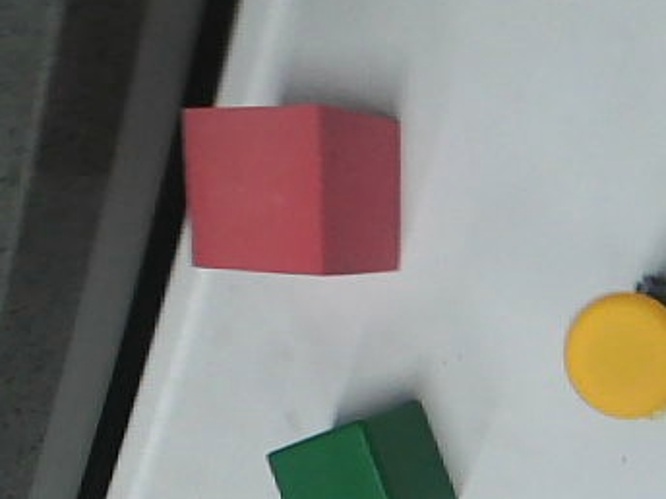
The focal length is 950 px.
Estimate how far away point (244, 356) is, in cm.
43.8
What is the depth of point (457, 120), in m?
0.37
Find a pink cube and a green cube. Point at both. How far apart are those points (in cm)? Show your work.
Pink cube: pixel (297, 182), depth ≈ 33.9 cm
Green cube: pixel (361, 482), depth ≈ 35.9 cm
Difference in the image plane ≈ 11.1 cm
Depth difference = 35.9 - 33.9 = 2.0 cm
Total distance = √(difference in the image plane² + depth difference²) = √(11.1² + 2.0²) = 11.3 cm
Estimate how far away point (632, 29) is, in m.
0.34
